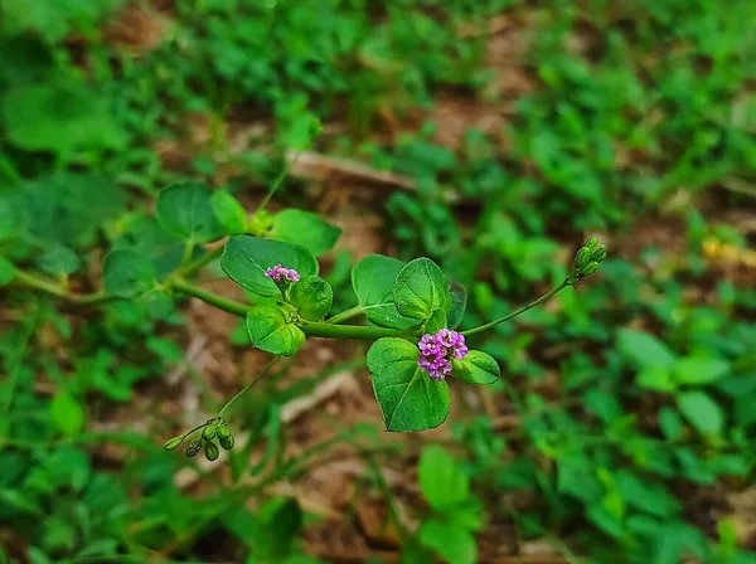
> how big is the green flower bud cluster at column 206, row 441 lengthwise
around 0.6 in
> Please work out how wide the pink flower cluster at column 440, row 351 is.
around 0.4 in
> Report the depth value at the pink flower cluster at column 440, row 351.
around 10.9 in
> Along its longest axis, how long is the green leaf at column 262, row 258?
around 0.9 in
> How far does the camera sit from the green flower bud cluster at column 206, row 441?
around 10.6 in
